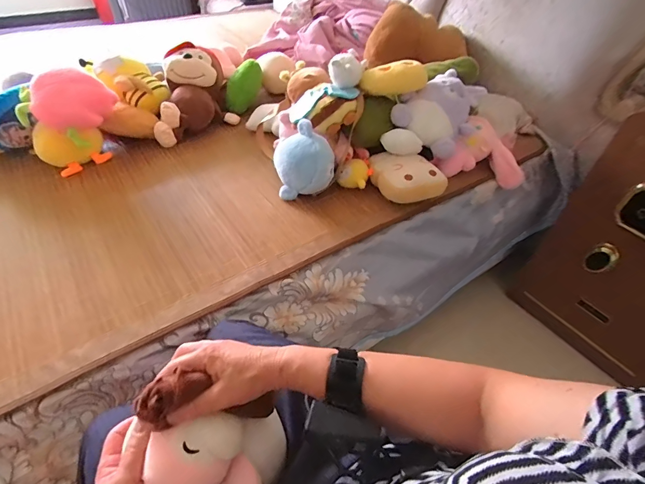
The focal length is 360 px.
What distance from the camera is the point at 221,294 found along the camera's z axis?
657 millimetres

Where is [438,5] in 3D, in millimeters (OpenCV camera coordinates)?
(417, -854, 1301)

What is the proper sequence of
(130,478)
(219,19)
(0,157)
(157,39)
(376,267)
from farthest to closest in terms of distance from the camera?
1. (219,19)
2. (157,39)
3. (0,157)
4. (376,267)
5. (130,478)

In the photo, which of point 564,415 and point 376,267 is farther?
point 376,267

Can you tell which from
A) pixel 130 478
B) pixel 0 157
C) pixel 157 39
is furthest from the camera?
pixel 157 39

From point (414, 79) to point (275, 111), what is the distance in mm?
380

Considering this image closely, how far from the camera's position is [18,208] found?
798 millimetres

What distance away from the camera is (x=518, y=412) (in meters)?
0.292

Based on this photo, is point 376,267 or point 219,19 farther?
point 219,19

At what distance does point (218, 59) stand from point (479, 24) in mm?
859

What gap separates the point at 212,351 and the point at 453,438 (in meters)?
0.254

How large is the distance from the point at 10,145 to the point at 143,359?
2.382 feet

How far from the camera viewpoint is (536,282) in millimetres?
1249

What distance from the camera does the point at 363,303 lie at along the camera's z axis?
78.9 cm

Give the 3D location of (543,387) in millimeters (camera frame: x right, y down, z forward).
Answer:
(183, 120, 297)

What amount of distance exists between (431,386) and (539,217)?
98.9 centimetres

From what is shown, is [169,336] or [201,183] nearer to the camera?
[169,336]

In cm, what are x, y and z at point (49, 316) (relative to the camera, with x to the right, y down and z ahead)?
(-45.9, 12.5, 60.6)

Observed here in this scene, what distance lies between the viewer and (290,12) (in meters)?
1.559

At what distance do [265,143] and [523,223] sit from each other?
0.817 meters

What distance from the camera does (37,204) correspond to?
80.3cm

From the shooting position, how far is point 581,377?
1.346m

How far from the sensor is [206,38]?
1683mm
